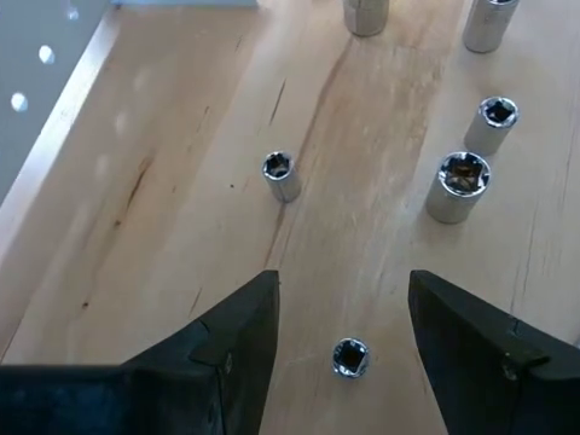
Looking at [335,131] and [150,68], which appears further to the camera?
[150,68]

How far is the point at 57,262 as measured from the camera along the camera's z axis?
0.540 ft

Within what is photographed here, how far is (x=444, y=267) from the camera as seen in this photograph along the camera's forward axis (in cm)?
13.7

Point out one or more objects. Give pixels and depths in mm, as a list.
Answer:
- small socket (348, 355): 115 mm

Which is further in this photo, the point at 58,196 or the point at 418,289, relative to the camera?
the point at 58,196

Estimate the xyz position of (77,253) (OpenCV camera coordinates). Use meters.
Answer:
(-0.087, 0.015, 0.165)

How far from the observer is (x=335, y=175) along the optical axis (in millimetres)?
157

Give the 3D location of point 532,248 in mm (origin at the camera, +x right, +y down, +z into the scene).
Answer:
(87, 11, 134)

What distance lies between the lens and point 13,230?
17.4 cm

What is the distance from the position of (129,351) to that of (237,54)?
137 millimetres

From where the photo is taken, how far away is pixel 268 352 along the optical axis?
0.295 feet

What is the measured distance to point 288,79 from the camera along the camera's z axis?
0.582 ft

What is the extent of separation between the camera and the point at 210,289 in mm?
149

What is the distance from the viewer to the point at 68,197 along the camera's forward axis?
17.5 centimetres

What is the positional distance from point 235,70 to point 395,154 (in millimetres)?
85

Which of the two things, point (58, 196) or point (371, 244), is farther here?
point (58, 196)

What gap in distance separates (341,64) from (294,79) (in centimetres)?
2.2

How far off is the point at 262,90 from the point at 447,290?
12.6 centimetres
